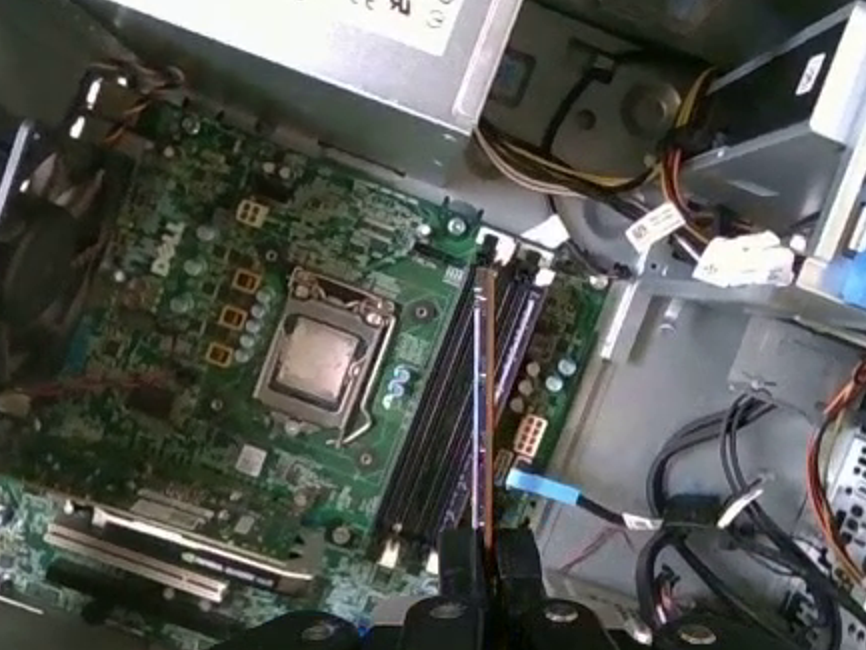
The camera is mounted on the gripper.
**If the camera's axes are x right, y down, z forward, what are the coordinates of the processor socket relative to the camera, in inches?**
(-2.0, 1.1, 14.6)

